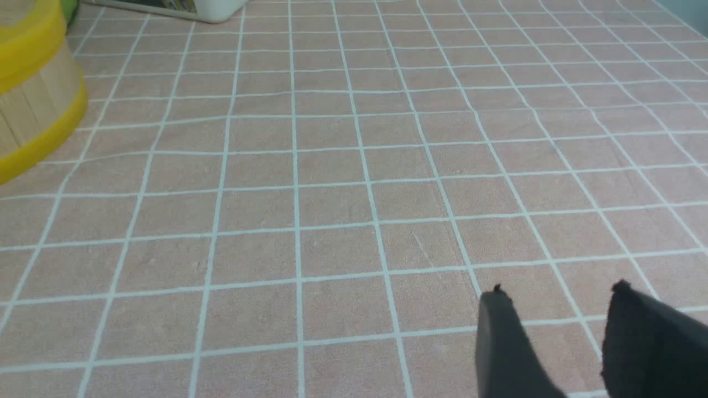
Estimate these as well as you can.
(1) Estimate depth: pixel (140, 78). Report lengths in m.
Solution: Around 0.423 m
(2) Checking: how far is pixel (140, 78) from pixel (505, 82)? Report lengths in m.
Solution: Around 0.312 m
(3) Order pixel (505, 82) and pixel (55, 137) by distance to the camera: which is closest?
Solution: Pixel (55, 137)
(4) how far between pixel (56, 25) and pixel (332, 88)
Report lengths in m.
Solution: Around 0.202 m
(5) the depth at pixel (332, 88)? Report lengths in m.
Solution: Around 0.423 m
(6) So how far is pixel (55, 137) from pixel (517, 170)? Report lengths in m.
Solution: Around 0.319 m
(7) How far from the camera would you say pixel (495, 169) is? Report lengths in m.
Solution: Around 0.348 m
